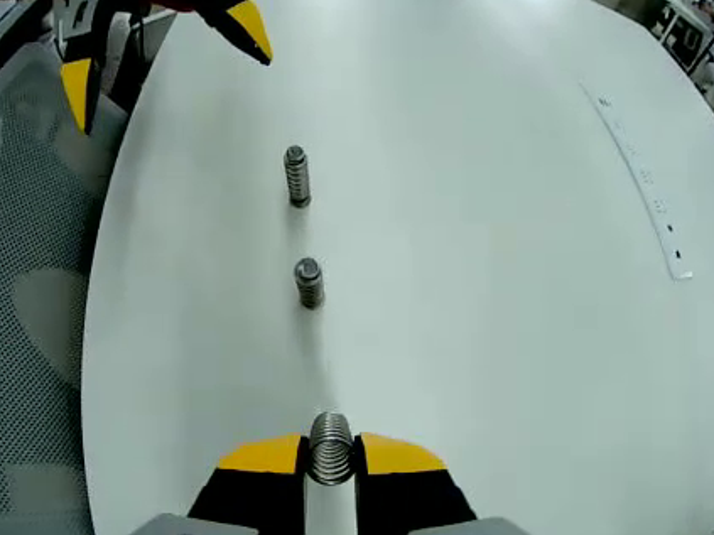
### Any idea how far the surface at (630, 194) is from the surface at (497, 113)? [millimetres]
I get 184 mm.

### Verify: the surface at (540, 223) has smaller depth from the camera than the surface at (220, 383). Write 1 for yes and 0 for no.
0

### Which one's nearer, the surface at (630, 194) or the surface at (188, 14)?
It looks like the surface at (630, 194) is nearer.

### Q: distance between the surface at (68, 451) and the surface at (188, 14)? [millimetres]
~566 mm

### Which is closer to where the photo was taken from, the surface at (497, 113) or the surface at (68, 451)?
The surface at (68, 451) is closer to the camera.

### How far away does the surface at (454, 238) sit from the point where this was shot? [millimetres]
About 270 mm from the camera.

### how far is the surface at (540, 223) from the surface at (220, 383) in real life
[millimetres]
About 287 mm, straight-line.

